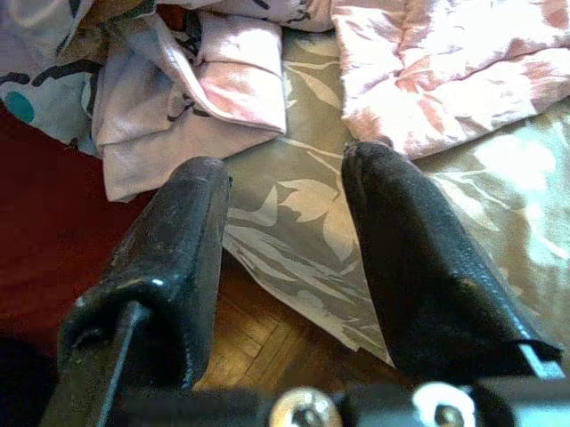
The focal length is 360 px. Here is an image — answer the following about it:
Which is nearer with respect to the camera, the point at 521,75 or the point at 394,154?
the point at 394,154

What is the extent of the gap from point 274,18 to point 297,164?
4.48 inches

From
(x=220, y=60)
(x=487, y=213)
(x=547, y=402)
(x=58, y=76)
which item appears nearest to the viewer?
(x=547, y=402)

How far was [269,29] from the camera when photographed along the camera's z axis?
0.271m

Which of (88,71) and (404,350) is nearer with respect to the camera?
(404,350)

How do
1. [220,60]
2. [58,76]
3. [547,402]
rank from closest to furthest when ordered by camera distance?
[547,402], [220,60], [58,76]

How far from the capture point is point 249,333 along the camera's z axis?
61.2 centimetres

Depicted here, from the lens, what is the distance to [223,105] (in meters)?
0.259

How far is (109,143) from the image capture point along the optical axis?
11.26 inches

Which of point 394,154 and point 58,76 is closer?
point 394,154

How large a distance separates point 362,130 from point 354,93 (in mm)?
29

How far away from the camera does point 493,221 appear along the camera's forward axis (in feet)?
0.748

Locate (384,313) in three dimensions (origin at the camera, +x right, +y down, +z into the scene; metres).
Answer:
(0.022, 0.022, 0.076)

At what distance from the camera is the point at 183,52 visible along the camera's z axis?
266mm

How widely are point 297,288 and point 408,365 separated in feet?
1.033

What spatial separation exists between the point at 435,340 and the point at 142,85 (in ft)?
0.927

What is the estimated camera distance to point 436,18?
259mm

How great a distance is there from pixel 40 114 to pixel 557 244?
402mm

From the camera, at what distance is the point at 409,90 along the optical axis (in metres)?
0.245

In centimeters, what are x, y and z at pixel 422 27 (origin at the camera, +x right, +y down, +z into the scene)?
(10.2, -13.2, 25.9)

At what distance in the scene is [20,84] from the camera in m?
0.299

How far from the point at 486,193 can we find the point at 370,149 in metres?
0.182

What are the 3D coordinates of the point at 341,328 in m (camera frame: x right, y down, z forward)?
(0.065, 0.134, 0.398)
